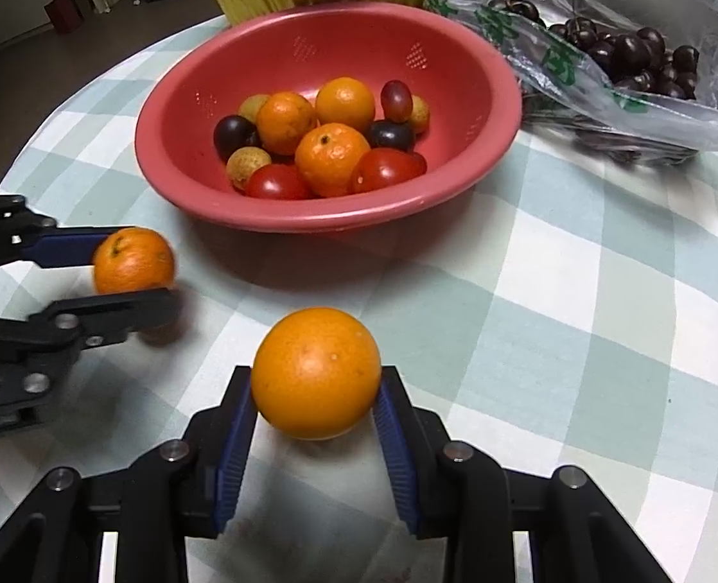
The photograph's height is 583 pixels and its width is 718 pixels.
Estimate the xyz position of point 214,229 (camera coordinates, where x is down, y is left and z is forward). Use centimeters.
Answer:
(-3.3, 7.8, 20.1)

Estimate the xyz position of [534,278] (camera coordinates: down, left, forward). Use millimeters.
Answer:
(-5, -85, 177)

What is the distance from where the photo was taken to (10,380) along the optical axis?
76 mm

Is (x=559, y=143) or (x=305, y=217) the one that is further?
(x=559, y=143)

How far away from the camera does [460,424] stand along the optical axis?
0.149m

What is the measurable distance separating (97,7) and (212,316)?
311.8 cm

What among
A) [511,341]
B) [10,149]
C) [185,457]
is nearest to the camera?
[185,457]

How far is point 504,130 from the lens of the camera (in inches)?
5.78

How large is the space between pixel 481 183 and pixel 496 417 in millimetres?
123

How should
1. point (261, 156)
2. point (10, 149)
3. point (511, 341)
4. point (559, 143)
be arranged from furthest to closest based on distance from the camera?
point (10, 149) > point (559, 143) > point (261, 156) > point (511, 341)

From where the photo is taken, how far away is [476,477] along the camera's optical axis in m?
0.071

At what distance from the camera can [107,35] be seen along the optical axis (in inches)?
60.75

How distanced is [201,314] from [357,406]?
4.21 inches

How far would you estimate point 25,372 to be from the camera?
8.4 centimetres

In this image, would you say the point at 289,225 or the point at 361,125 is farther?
the point at 361,125

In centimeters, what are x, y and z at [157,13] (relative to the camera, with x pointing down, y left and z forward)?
(-155.3, 107.7, 157.0)

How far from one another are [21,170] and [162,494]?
37.2 cm

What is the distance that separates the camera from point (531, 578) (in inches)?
4.54

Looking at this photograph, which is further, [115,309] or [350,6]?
[350,6]

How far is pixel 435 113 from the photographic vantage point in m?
0.218

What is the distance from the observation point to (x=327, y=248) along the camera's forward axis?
7.53 inches

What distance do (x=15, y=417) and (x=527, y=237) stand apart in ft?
0.731

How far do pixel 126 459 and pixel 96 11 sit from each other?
323.7cm
